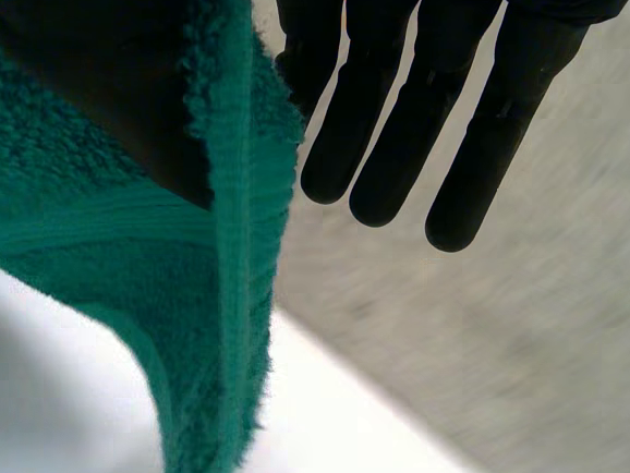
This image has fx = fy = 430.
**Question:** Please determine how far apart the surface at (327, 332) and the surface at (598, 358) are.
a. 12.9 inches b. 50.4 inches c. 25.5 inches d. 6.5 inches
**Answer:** a. 12.9 inches

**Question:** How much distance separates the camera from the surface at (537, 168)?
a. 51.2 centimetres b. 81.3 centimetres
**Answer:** a. 51.2 centimetres

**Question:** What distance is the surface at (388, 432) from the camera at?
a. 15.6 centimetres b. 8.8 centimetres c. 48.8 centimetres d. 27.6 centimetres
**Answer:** c. 48.8 centimetres

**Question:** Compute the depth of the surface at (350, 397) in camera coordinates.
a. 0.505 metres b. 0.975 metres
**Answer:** a. 0.505 metres

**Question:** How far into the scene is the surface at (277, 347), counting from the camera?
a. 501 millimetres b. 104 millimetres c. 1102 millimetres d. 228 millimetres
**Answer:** a. 501 millimetres

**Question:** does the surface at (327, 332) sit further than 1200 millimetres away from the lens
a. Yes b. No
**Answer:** b. No

